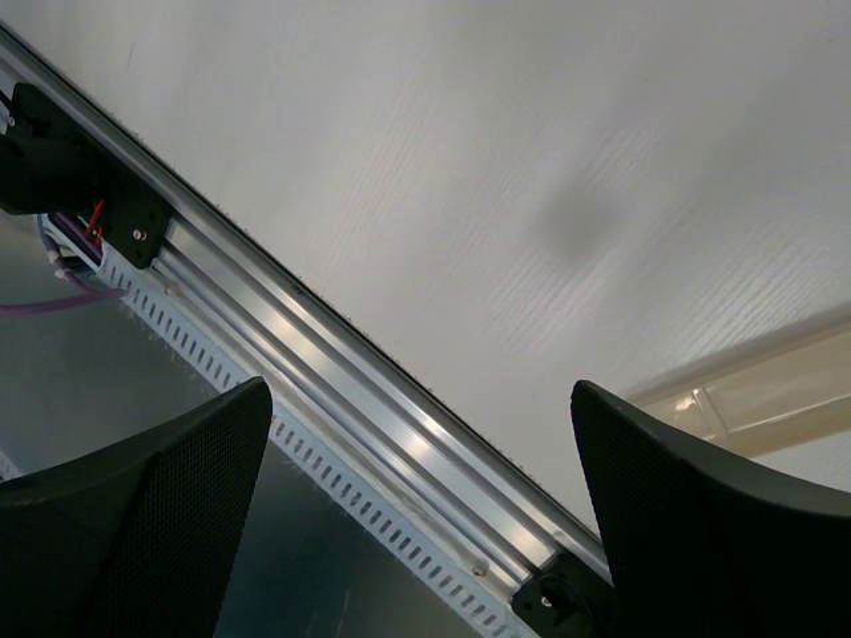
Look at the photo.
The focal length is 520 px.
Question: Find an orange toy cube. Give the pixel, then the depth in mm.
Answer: not in view

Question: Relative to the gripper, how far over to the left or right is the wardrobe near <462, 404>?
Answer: wardrobe not found

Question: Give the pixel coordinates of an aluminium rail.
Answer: <346, 386>

